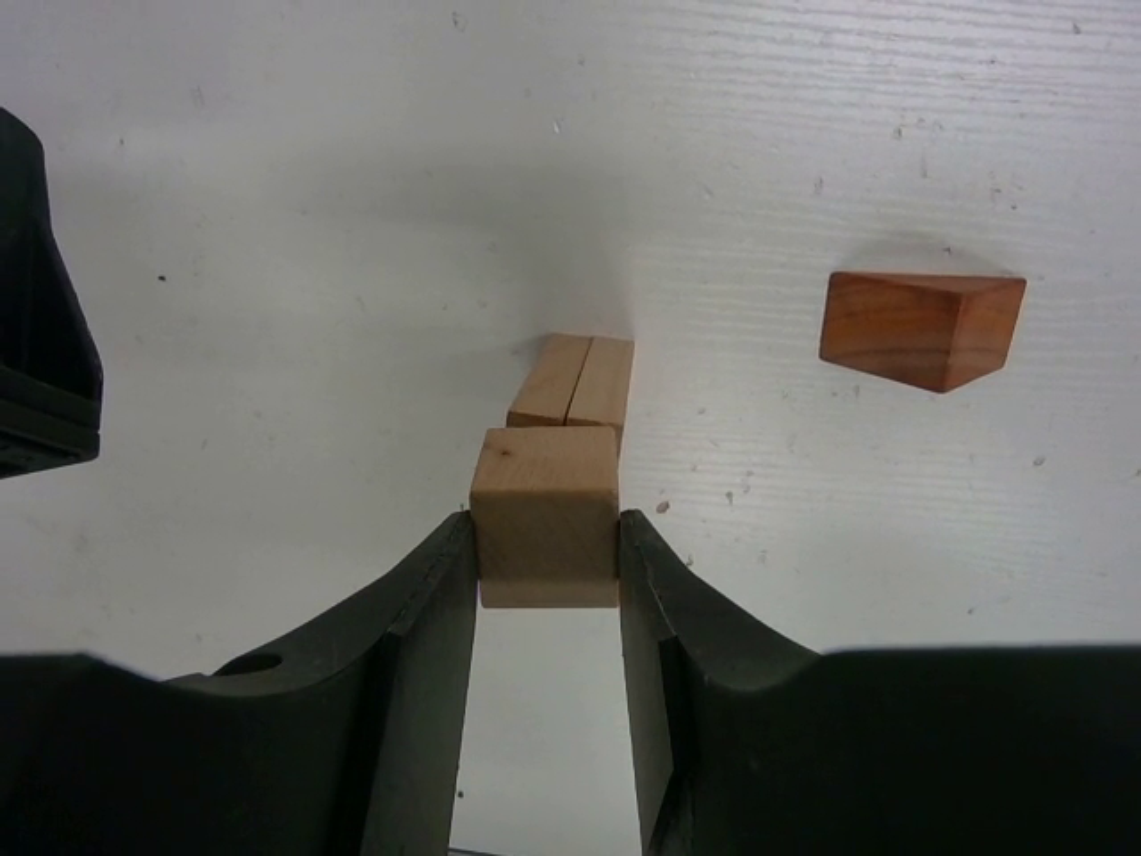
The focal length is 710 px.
What's the minimum gripper opening that fits around the small tan cube at (544, 489)? Use inches. A rough figure will do. Answer: I'd estimate 1in.
Check whether the reddish-brown wooden block at (924, 330) measures more than 2in from side to side. (yes/no) Answer: no
Report the longest visible dimension of the reddish-brown wooden block at (924, 330). Use inches. A rough figure will do. Answer: Best guess, 2in.
